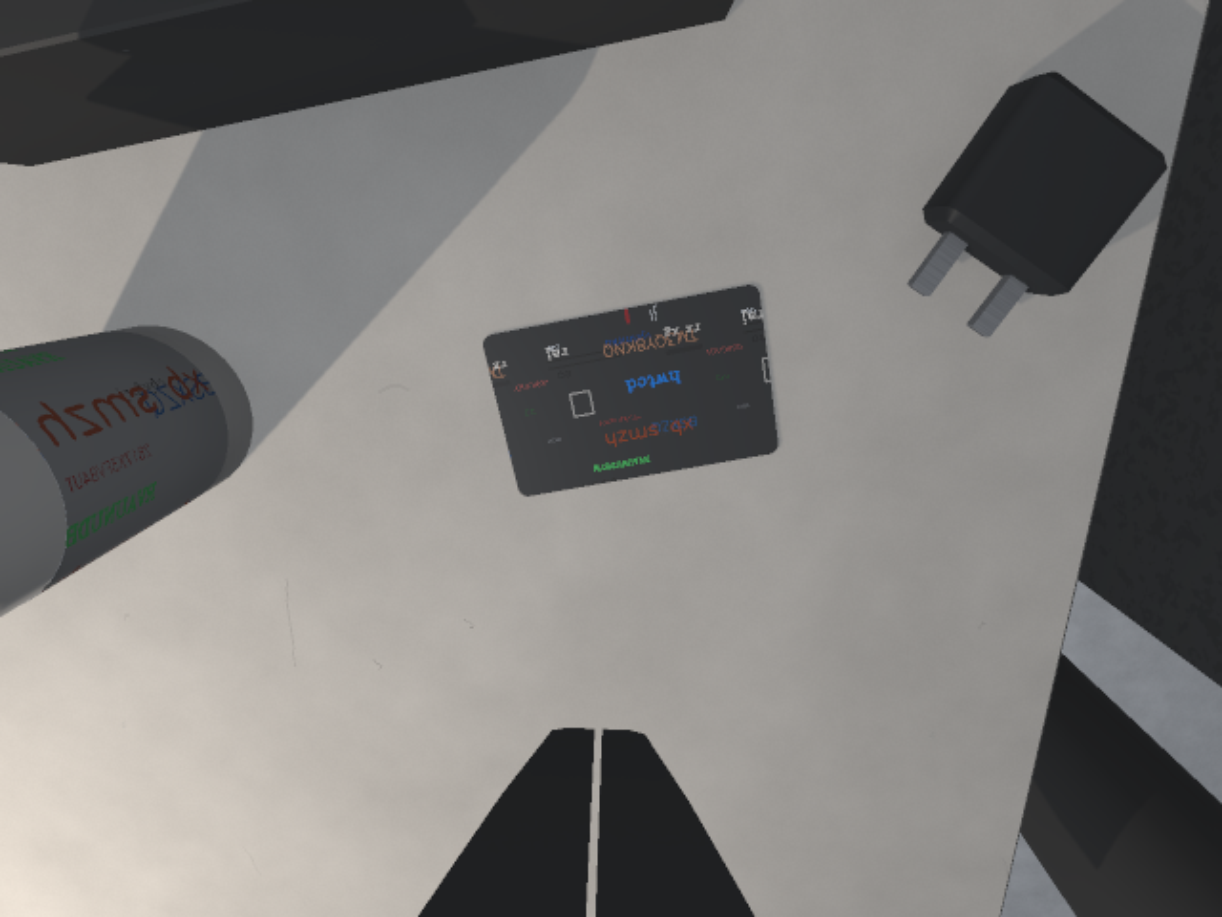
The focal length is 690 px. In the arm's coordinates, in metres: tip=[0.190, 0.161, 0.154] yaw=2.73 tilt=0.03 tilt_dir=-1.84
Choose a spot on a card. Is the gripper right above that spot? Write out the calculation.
Card: pixel (634, 390)
Going straight down, the gripper lands at: (611, 447)
Error right in the image: about 0.006 m
Error up in the image: about 0.018 m
Image right, in the arm's axes = (cos(yaw), sin(yaw)) = (cos(2.73), sin(2.73)) = (-0.916, 0.400)
Image up, in the arm's axes = (-sin(yaw), cos(yaw)) = (-0.400, -0.916)
Move = error right * image right + error up * image up = 0.006 * (-0.916, 0.400) + 0.018 * (-0.400, -0.916) = (-0.013, -0.014) m
Target = tip + move = (0.190, 0.161) + (-0.013, -0.014) = (0.177, 0.147) m
Length of the move = sqrt((-0.013)^2 + (-0.014)^2) = 0.019 m
Lined up (within 0.02 m)? 0.019 < 0.02, so yes
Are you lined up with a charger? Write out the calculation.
Charger: pixel (1037, 193)
Going straight down, the gripper lands at: (611, 447)
Error right in the image: about 0.108 m
Error up in the image: about 0.080 m
Image right, in the arm's axes = (cos(yaw), sin(yaw)) = (cos(2.73), sin(2.73)) = (-0.916, 0.400)
Image up, in the arm's axes = (-sin(yaw), cos(yaw)) = (-0.400, -0.916)
Move = error right * image right + error up * image up = 0.108 * (-0.916, 0.400) + 0.080 * (-0.400, -0.916) = (-0.131, -0.030) m
Target = tip + move = (0.190, 0.161) + (-0.131, -0.030) = (0.059, 0.131) m
Length of the move = sqrt((-0.131)^2 + (-0.030)^2) = 0.134 m
Lined up (within 0.02 m)? 0.134 >= 0.02, so no
